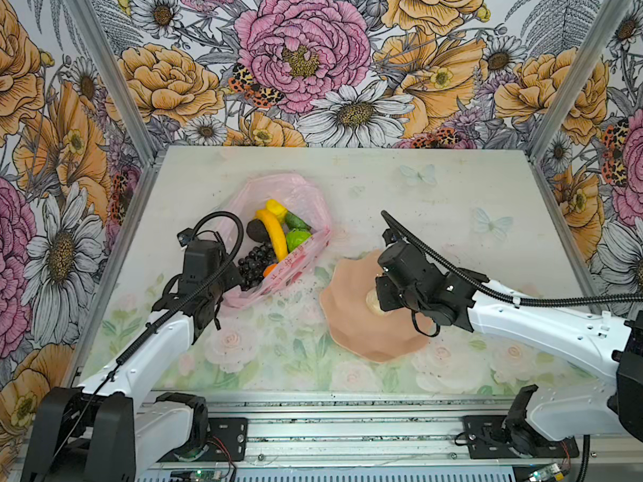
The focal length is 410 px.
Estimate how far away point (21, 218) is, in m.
0.752
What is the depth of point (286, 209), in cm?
101.0
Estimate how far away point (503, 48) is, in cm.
102.0
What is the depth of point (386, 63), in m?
1.053
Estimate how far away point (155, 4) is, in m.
0.928
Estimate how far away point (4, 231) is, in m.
0.714
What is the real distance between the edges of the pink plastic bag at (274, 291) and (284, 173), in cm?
29.4
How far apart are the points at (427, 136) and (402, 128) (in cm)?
8.5
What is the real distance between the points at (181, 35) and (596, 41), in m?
1.000
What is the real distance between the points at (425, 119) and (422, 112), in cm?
2.3
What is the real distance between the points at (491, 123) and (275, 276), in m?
0.782
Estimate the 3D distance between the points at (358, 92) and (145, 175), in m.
0.696
